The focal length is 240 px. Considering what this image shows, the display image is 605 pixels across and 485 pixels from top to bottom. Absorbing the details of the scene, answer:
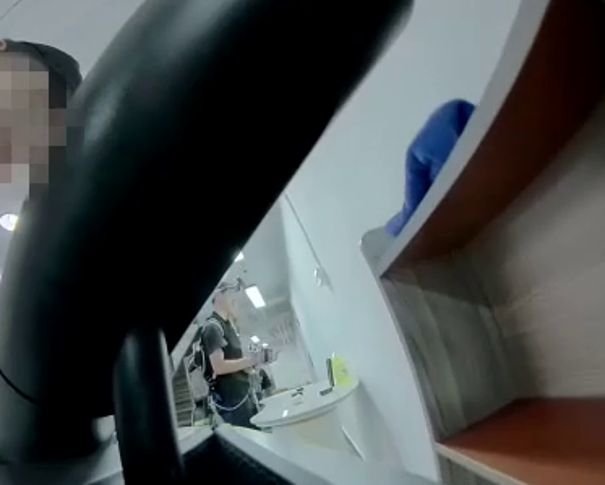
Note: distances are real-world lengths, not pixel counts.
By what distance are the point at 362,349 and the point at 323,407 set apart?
383mm

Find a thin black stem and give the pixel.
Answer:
(141, 448)

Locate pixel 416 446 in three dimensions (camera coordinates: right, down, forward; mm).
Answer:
(447, 649, 672)

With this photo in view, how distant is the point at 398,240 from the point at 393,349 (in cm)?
67.8

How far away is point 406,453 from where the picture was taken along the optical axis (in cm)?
75.2

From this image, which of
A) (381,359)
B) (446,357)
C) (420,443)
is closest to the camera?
(446,357)

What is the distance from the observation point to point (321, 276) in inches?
56.88

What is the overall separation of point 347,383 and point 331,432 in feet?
1.084

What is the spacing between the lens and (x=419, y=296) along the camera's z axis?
0.299 meters

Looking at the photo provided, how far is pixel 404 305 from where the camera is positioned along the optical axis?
0.294 metres

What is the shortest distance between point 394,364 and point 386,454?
2.123 ft

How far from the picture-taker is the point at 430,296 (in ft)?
0.980

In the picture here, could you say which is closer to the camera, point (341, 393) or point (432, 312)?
point (432, 312)

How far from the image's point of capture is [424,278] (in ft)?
1.010

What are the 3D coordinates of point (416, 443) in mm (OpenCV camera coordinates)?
(441, 633, 671)

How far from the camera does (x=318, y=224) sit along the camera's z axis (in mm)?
1308

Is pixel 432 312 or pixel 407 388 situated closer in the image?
pixel 432 312

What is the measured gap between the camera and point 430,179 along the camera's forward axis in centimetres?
19.5
